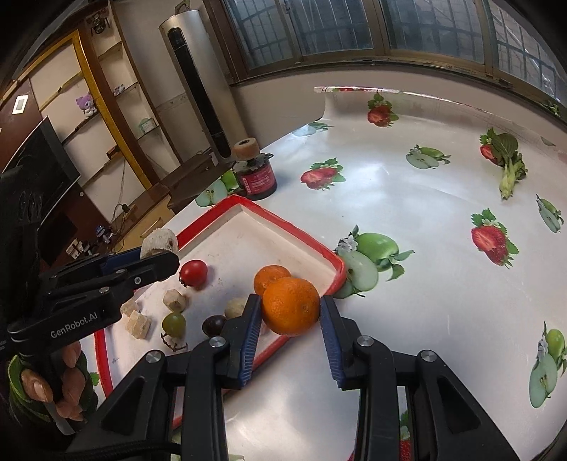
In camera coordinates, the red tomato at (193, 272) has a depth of 9.0 inches.
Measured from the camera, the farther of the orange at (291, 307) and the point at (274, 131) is the point at (274, 131).
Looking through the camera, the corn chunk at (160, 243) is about 6.1 inches away.
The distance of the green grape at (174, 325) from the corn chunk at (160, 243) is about 3.7 inches.
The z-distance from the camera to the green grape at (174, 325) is 7.6 inches.
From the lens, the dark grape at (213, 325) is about 7.1 inches away.
